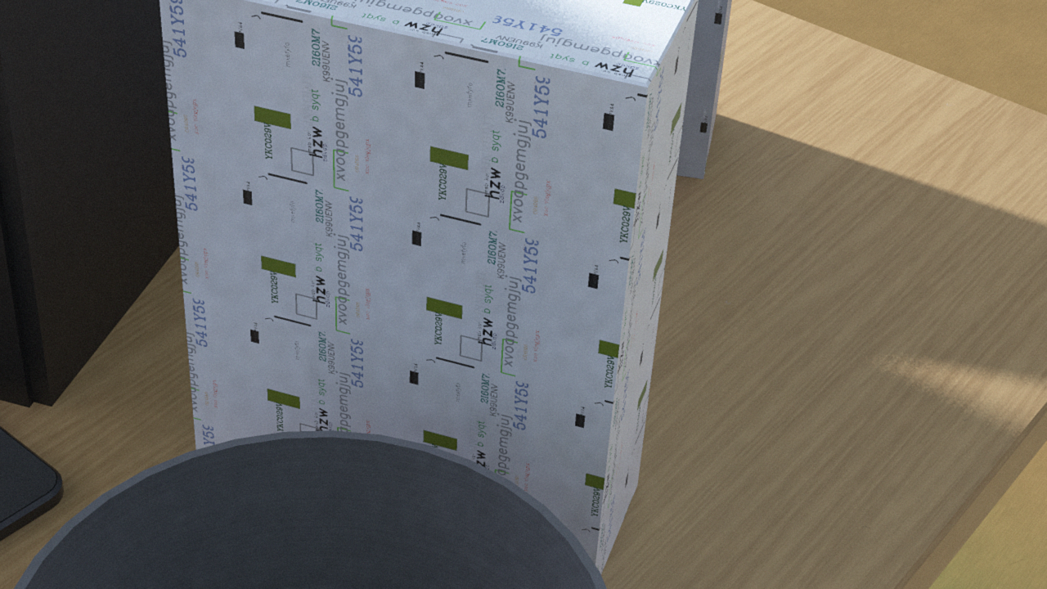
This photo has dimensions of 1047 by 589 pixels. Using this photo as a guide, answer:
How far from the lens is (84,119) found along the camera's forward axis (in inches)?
26.56

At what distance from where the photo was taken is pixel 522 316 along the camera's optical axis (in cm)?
57.4

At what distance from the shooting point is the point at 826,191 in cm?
84.5

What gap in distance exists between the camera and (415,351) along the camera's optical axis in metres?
0.597

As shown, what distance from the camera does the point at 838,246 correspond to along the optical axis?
2.662ft

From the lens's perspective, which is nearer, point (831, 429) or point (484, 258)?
point (484, 258)

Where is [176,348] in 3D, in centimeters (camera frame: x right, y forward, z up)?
(-14.0, 73.4, -2.2)

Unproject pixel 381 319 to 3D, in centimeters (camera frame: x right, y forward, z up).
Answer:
(-4.6, 59.3, -0.8)

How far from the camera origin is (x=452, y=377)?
0.598 m

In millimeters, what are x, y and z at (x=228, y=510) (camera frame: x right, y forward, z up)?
(-92, 567, -67)

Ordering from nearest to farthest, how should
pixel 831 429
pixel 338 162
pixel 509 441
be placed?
pixel 338 162 → pixel 509 441 → pixel 831 429

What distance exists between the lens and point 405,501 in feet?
1.872

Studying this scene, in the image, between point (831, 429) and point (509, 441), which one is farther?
point (831, 429)

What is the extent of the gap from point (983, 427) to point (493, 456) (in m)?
0.220

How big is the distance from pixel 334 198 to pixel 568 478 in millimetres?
124

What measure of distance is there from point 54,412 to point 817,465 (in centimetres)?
29.3

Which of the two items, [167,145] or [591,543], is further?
[167,145]

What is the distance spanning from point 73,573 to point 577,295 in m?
0.171

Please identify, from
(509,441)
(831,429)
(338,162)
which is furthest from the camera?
(831,429)

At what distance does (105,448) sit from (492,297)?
194 mm

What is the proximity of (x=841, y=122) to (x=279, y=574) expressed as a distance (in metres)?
0.420

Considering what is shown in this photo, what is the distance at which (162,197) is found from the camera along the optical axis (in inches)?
29.86

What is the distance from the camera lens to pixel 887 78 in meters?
0.927
